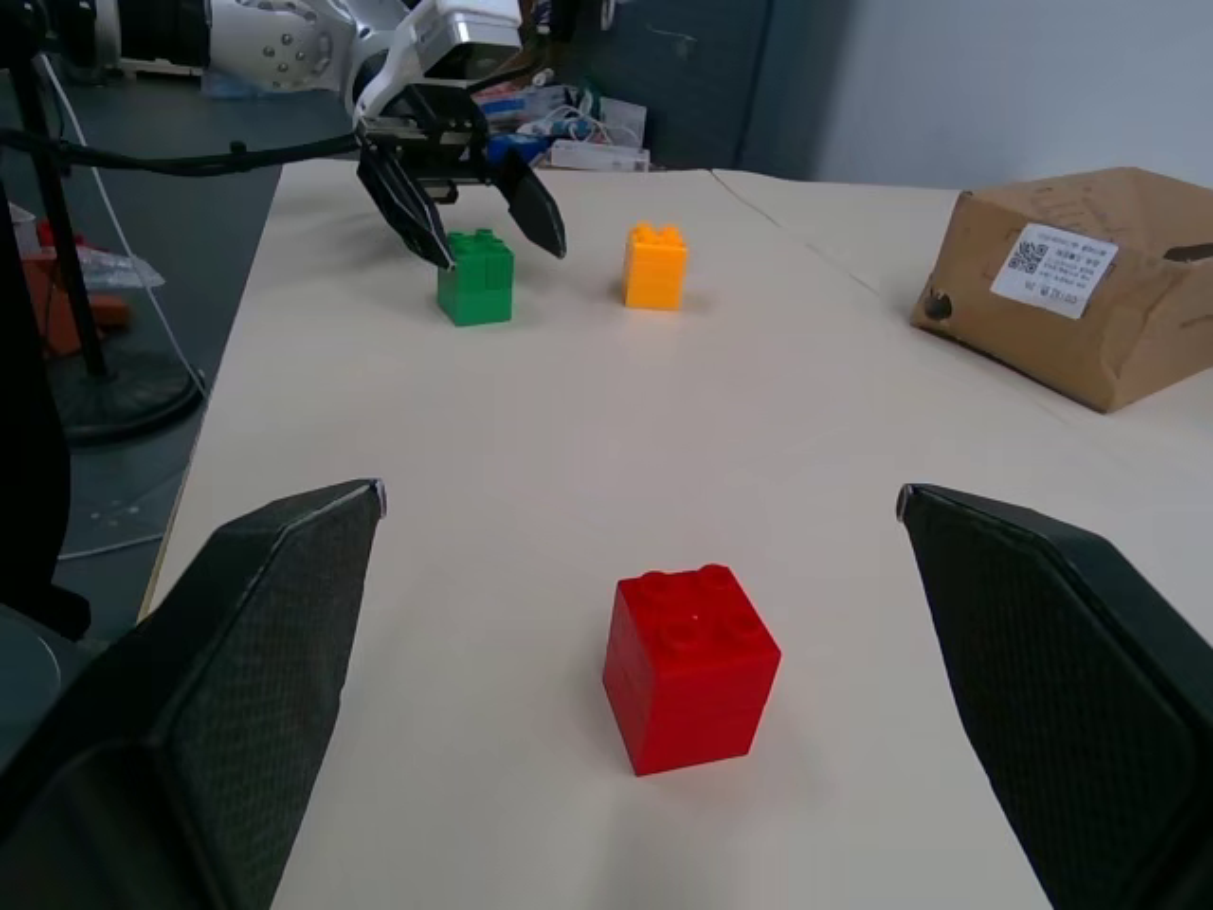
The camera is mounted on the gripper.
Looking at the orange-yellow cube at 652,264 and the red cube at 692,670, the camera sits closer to the red cube.
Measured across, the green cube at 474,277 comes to 38mm.
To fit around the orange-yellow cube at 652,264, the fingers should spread 33mm.
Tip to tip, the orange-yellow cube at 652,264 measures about 47mm.
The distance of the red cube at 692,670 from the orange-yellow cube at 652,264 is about 287mm.
